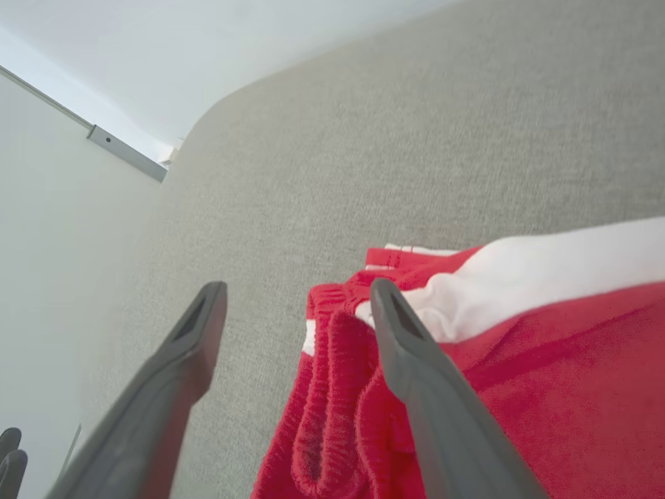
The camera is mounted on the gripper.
Which of the point at (x=641, y=410) and the point at (x=187, y=477) is at the greater distance from the camera?
The point at (x=187, y=477)
How far from the point at (x=167, y=96) is the point at (x=159, y=432)? In cm, please.
85.7 centimetres
Going by depth from the camera, is the point at (x=421, y=295) the nearer one relative to the point at (x=21, y=305)?
Yes
i need the depth for the point at (x=167, y=96)
In cm, please.
77.2 centimetres
The point at (x=159, y=432) is less than 3 centimetres from camera, true?
No
